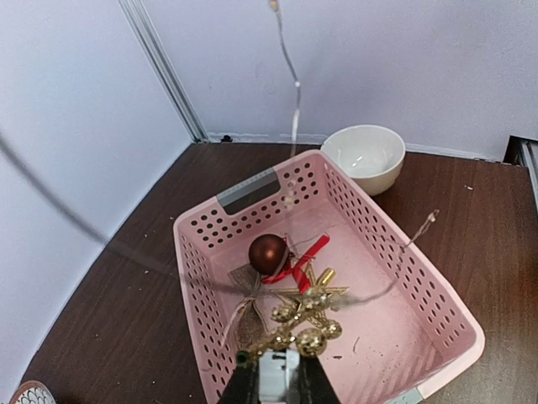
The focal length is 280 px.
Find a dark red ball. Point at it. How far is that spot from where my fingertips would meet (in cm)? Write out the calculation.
Where the fingertips would meet: pixel (279, 357), depth ≈ 9.3 cm
Dark red ball: pixel (267, 252), depth ≈ 31.8 cm
Ahead = object depth - fingertip depth = 31.8 - 9.3 = 22.5 cm
Right of the fingertips ≈ -1.1 cm
Down from the fingertips ≈ -0.6 cm
Distance = sqrt(ahead^2 + right^2 + down^2) = sqrt(22.5^2 + (-1.1)^2 + (-0.6)^2) = 22.5 cm
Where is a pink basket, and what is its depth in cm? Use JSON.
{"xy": [415, 337], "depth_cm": 24.1}
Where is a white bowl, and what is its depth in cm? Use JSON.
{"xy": [368, 151], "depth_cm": 39.7}
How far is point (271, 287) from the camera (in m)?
0.330
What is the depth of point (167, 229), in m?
0.471
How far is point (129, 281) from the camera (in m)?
0.414
